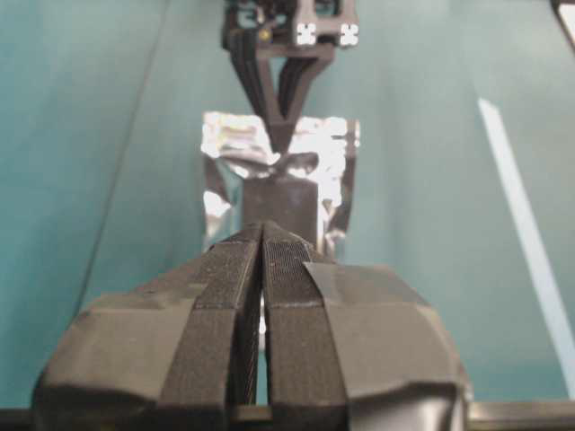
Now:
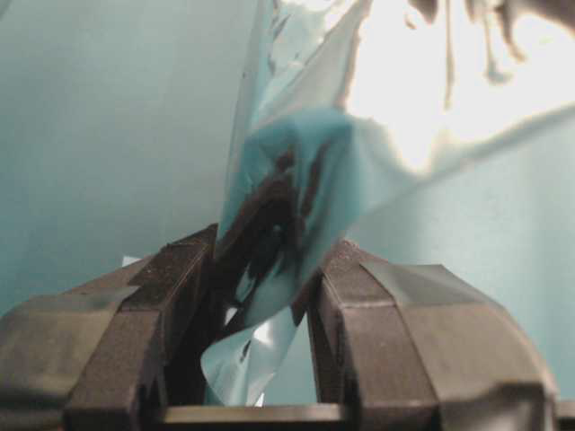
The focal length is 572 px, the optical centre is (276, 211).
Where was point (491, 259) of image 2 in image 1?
[367, 223]
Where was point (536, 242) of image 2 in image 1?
[388, 215]
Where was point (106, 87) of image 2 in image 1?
[192, 173]
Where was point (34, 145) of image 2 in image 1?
[166, 199]
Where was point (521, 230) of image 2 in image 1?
[381, 211]
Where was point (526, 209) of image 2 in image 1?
[384, 202]
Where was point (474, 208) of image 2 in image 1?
[360, 204]
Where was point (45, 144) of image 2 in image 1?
[171, 198]
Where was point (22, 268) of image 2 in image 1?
[172, 244]
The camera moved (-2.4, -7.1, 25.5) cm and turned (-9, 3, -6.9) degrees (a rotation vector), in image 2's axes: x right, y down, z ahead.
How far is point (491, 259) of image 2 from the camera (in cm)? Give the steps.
In image 1: (367, 223)
Lens distortion: small
Corrected for the turn = (367, 223) rotated by (9, -3, 6.9) degrees = (340, 142)
Disparity in x = 340 - 491 = -151 px
Pixels from centre = 340 - 276 = 64 px
Depth = (focal length · move right - pixels from centre · move ahead) / disparity = (572 · (-2.4) - 64 · 25.5) / (-151) = (-1372.8 - 1632) / (-151) = -3004.8 / (-151) = 19.9 cm
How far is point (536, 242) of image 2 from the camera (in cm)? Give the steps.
In image 1: (388, 215)
Lens distortion: small
Corrected for the turn = (388, 215) rotated by (9, -3, 6.9) degrees = (362, 137)
Disparity in x = 362 - 536 = -174 px
Pixels from centre = 362 - 276 = 86 px
Depth = (focal length · move right - pixels from centre · move ahead) / disparity = (572 · (-2.4) - 86 · 25.5) / (-174) = (-1372.8 - 2193) / (-174) = -3565.8 / (-174) = 20.5 cm
